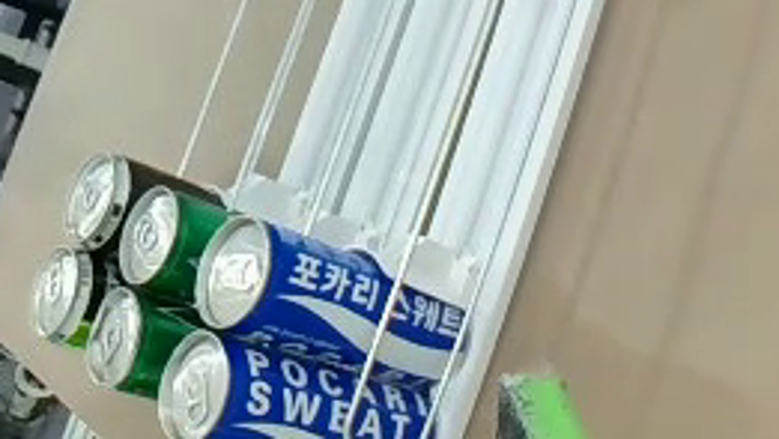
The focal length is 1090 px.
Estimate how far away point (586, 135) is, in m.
0.526
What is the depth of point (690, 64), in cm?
48.8
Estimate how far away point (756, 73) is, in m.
0.457
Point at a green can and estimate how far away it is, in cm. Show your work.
Location: (168, 231)
Edges: (145, 295), (186, 195)
Span in pixels = √((186 - 145)² + (295 - 195)²) = 108 px
True span ≈ 5.3 cm
Depth = focal length × true span / span in pixels = 1090 × 5.3 / 108 = 53.5 cm
